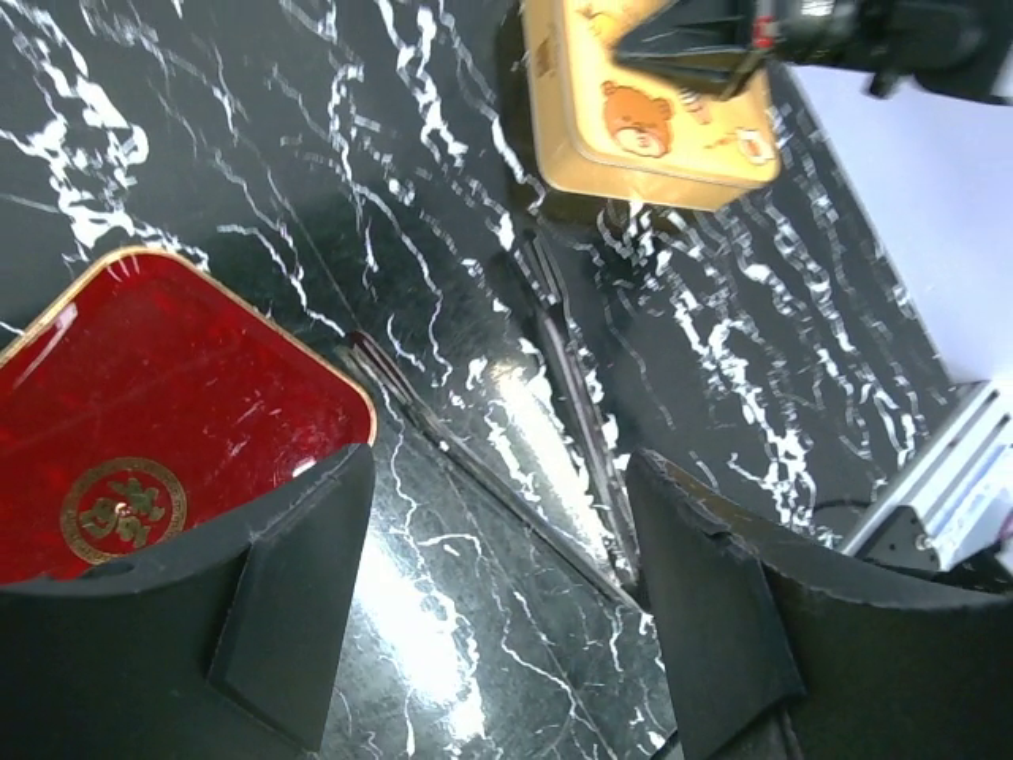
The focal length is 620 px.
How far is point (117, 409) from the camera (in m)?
0.317
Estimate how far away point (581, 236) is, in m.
0.462
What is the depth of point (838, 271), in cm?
58.3
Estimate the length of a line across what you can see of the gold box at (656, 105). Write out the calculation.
Physical span ≈ 18.2 cm
Edge pixels: (532, 105), (768, 105)
Span in pixels = 768 - 532 = 236 px
